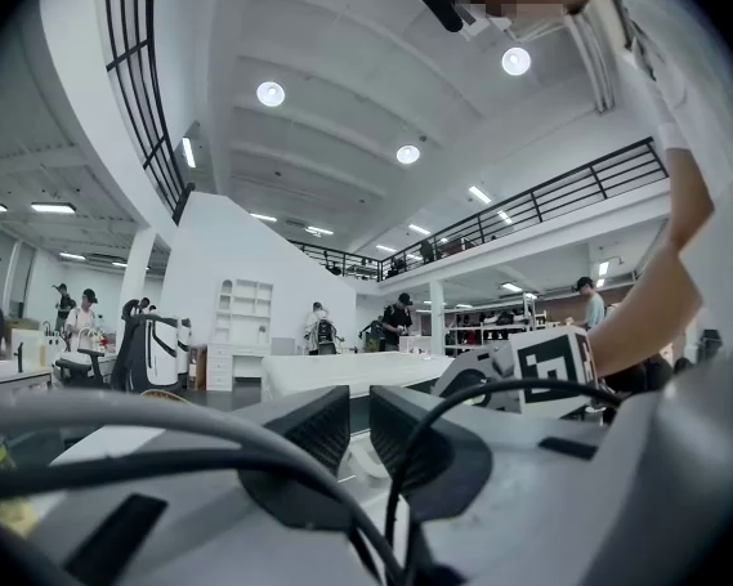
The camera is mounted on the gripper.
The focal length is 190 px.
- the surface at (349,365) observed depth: 1.3 feet
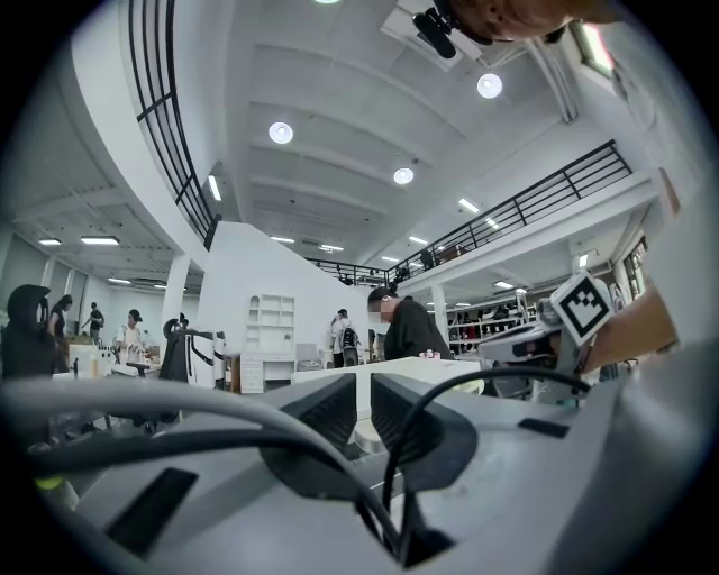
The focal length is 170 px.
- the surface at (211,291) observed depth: 9.3 feet
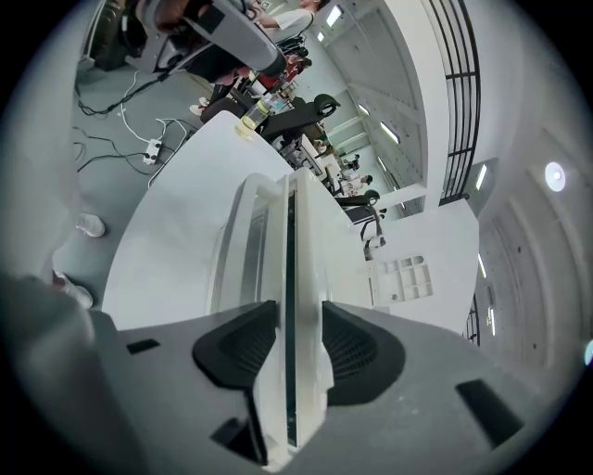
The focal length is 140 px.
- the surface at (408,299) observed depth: 7.8 feet
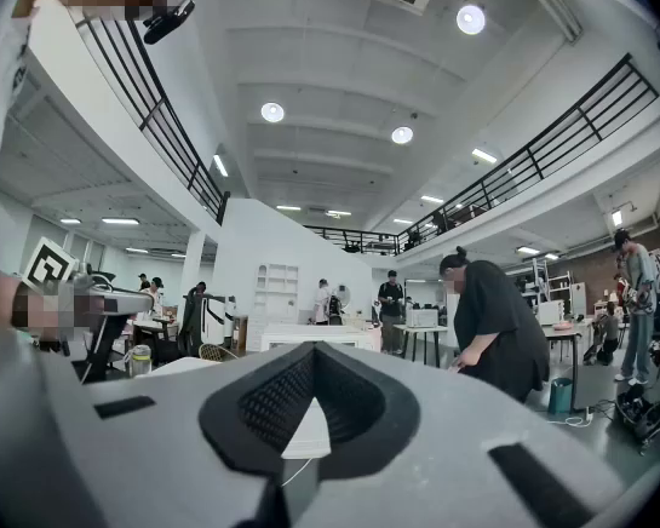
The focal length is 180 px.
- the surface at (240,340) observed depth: 10.7 feet
